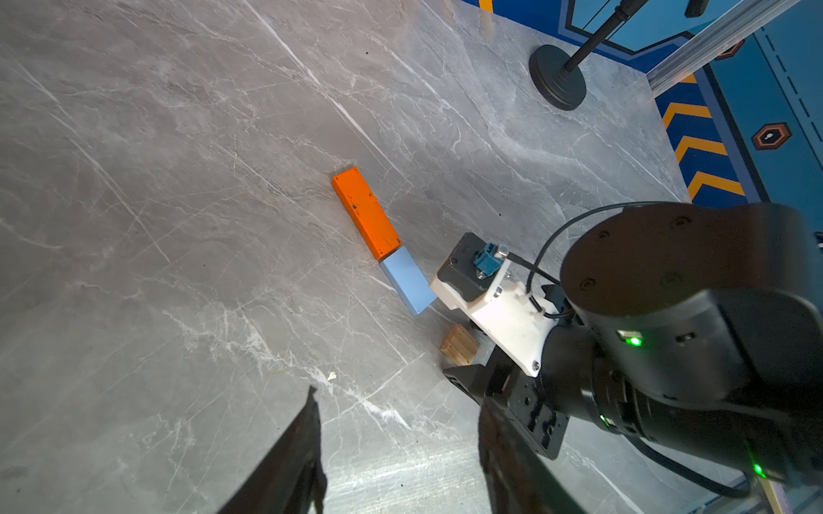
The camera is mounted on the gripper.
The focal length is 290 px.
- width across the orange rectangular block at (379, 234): 3.1 cm
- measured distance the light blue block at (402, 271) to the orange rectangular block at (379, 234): 4.2 cm
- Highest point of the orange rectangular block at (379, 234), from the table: 1.5 cm
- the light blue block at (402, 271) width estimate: 3.1 cm
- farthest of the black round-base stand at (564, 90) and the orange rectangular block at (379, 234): The black round-base stand
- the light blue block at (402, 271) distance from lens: 28.6 cm
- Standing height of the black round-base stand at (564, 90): 1.6 cm
